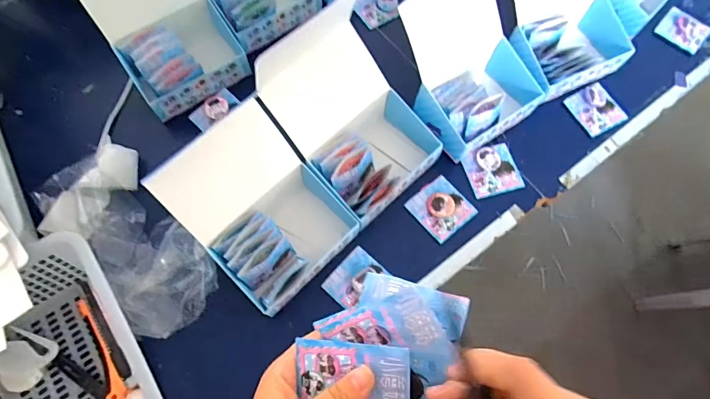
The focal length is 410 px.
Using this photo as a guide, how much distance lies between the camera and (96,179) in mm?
478

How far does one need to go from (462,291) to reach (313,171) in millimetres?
920

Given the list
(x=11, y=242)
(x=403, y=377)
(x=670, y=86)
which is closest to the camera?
(x=403, y=377)

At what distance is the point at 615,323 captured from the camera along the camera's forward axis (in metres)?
1.316

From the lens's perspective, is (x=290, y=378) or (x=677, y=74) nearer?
(x=290, y=378)

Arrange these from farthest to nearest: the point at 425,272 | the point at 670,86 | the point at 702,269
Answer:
the point at 702,269
the point at 670,86
the point at 425,272

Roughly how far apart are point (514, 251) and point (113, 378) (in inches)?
45.43

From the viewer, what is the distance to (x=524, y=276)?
4.276 ft

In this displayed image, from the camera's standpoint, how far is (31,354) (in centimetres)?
44.8

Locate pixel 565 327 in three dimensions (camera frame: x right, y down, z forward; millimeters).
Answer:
(644, 393, 1297)

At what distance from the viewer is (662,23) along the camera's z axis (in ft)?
2.254

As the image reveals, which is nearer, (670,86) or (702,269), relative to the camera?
(670,86)

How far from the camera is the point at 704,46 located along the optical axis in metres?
0.677

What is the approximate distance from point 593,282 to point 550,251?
163 millimetres

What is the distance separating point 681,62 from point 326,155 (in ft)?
1.940

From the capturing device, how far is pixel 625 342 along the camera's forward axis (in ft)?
4.267

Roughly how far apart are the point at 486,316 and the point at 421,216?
2.925 feet

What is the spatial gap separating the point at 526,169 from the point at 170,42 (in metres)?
0.521

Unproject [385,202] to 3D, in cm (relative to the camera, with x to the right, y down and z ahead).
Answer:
(3.7, 0.4, 50.7)

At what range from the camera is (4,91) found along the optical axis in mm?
586

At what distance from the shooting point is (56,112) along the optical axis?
586 millimetres

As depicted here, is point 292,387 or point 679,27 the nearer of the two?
point 292,387

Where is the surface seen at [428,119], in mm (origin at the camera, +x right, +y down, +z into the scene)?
(98, -108, 559)
